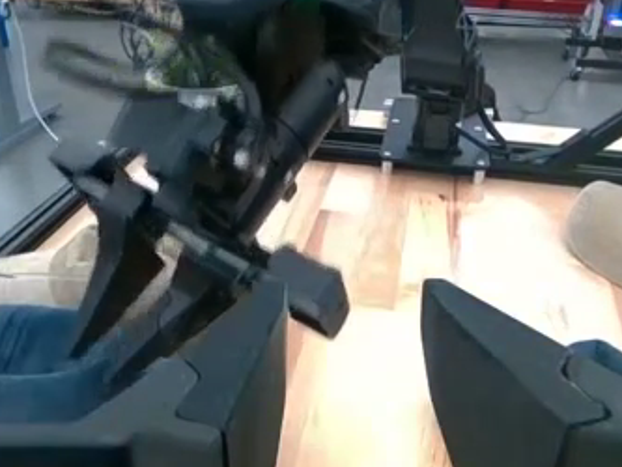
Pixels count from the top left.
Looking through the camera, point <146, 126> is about 273 mm away.
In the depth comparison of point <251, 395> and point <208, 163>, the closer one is point <251, 395>.
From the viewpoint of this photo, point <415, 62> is 661 mm away.
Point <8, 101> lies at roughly 2942 mm from the camera.
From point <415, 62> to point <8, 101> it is 2836 mm.
